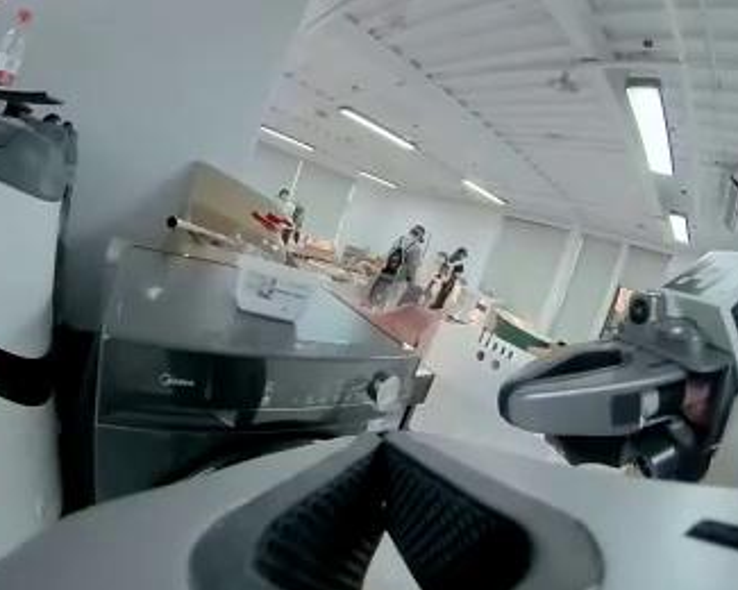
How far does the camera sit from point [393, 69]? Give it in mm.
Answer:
2636 mm
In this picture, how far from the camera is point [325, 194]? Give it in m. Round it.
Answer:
6.19 m
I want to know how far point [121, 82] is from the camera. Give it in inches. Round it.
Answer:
47 in
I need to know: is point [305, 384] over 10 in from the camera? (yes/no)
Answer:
yes
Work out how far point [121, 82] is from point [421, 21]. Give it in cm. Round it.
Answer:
200 cm
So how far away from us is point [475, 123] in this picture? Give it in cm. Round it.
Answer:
337 cm
